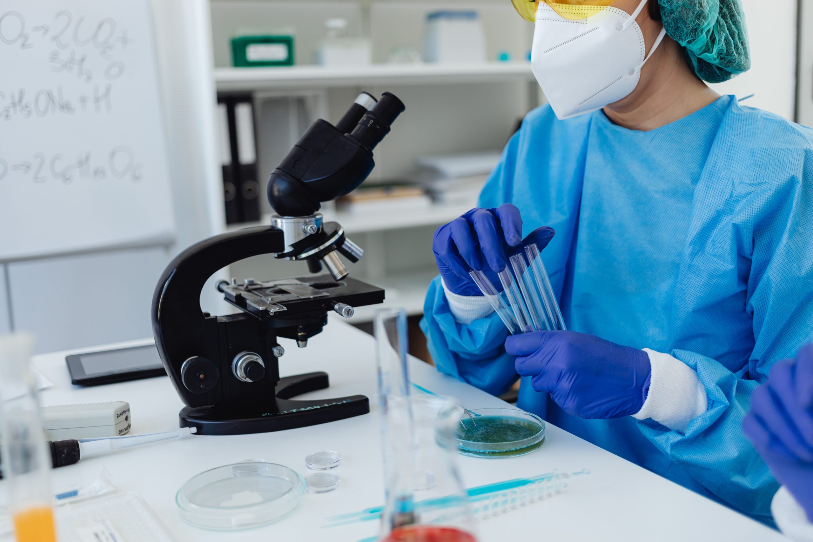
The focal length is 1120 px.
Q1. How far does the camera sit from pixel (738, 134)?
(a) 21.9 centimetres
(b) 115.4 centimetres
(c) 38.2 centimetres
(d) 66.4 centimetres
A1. b

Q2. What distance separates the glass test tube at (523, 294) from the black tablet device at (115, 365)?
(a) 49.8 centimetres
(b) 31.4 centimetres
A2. a

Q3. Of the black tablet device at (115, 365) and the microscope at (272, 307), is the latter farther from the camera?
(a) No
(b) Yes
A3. a

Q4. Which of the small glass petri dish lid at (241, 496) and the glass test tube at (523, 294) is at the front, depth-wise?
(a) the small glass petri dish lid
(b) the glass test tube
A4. a

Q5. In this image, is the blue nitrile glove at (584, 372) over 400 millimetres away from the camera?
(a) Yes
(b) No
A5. a

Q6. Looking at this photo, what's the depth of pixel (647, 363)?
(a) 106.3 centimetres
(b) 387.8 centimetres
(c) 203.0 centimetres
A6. a

